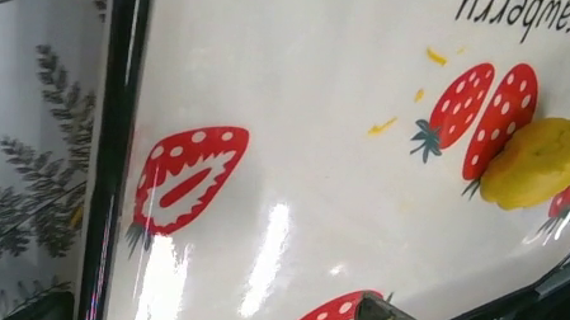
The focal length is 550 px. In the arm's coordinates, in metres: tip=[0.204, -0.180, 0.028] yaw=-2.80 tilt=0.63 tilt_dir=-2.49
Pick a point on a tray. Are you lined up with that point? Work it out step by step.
Tray: at (338, 56)
Where the gripper would land if it went straight down: (173, 264)
Gap right in the image ≈ 0.054 m
Gap up in the image ≈ 0.051 m
Image right, in the arm's axes = (cos(yaw), sin(yaw)) = (cos(-2.80), sin(-2.80)) = (-0.942, -0.335)
Image up, in the arm's axes = (-sin(yaw), cos(yaw)) = (0.335, -0.942)
Move = gap right · image right + gap up · image up = 0.054 · (-0.942, -0.335) + 0.051 · (0.335, -0.942) = (-0.034, -0.066) m
Target = tip + move = (0.204, -0.180) + (-0.034, -0.066) = (0.170, -0.246) m
Distance to move = √((-0.034)² + (-0.066)²) = 0.074 m
Lined up (within 0.02 m)? 0.074 ≥ 0.02, so no
